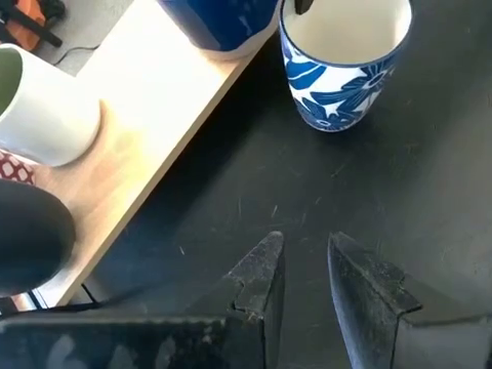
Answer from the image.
- In the camera view, which way is the white mug at 26,109 from the blue-and-white printed mug at 345,37: left or right?
A: left B: right
- A: left
- Would the fingertips go beyond being level with the blue-and-white printed mug at 345,37 if the gripper moved 100 millimeters the way it points?
A: No B: Yes
- A: No
- Approaching the white mug at 26,109: gripper up or down in frame?
A: up B: down
- A: up
- with the white mug at 26,109 as reference, is the blue-and-white printed mug at 345,37 up or down in the image
A: up B: down
- A: up
